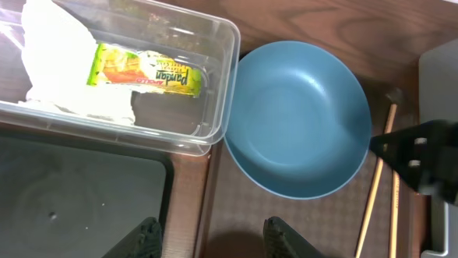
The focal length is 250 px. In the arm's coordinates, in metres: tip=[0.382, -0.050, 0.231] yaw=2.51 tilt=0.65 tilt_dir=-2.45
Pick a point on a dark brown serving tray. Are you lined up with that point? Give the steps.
Dark brown serving tray: pixel (325, 218)
Going straight down, the gripper lands at: (176, 198)
Offset right in the image ≈ 0.208 m
Offset up in the image ≈ -0.029 m
Image right, in the arm's axes = (cos(yaw), sin(yaw)) = (cos(2.51), sin(2.51)) = (-0.807, 0.590)
Image up, in the arm's axes = (-sin(yaw), cos(yaw)) = (-0.590, -0.807)
Move = offset right * image right + offset up * image up = 0.208 * (-0.807, 0.590) + (-0.029) * (-0.590, -0.807) = (-0.151, 0.146) m
Target = tip + move = (0.382, -0.050) + (-0.151, 0.146) = (0.231, 0.096) m
Distance to move = sqrt((-0.151)^2 + 0.146^2) = 0.210 m
Lined up (within 0.02 m)? 0.210 >= 0.02, so no
